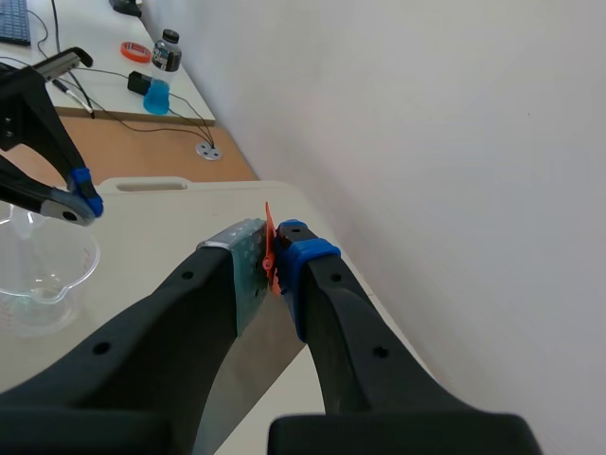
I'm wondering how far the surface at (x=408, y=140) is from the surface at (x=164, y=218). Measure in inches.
17.3 inches

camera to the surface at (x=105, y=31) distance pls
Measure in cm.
120.1 centimeters

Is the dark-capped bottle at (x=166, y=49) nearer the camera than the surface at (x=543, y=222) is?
no

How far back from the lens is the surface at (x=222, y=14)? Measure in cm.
108.2 centimeters

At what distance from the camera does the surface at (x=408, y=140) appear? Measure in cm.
67.6 centimeters

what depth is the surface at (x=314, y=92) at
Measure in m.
0.838 meters

